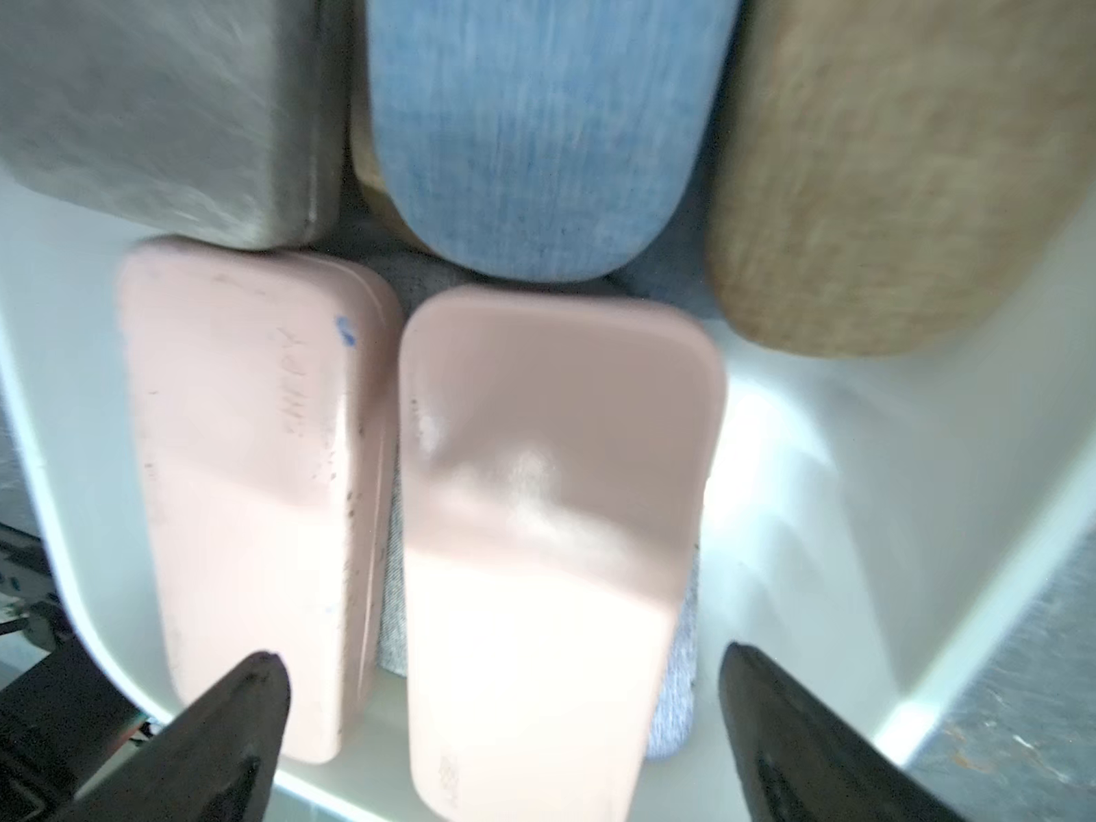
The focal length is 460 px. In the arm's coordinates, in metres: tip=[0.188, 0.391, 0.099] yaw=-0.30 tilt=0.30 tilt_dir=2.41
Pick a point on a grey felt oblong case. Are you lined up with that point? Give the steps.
Grey felt oblong case: at (168, 112)
Spot straight below the gripper: (530, 603)
Gap right in the picture ≈ -0.075 m
Gap up in the picture ≈ 0.100 m
Picture right, in the arm's axes = (cos(yaw), sin(yaw)) = (cos(-0.30), sin(-0.30)) = (0.955, -0.296)
Picture up, in the arm's axes = (-sin(yaw), cos(yaw)) = (0.296, 0.955)
Move = gap right × picture right + gap up × picture up = -0.075 × (0.955, -0.296) + 0.100 × (0.296, 0.955) = (-0.042, 0.118) m
Goal = tip + move = (0.188, 0.391) + (-0.042, 0.118) = (0.146, 0.509) m
Distance to move = √((-0.042)² + 0.118²) = 0.125 m
Lined up (within 0.02 m)? 0.125 ≥ 0.02, so no
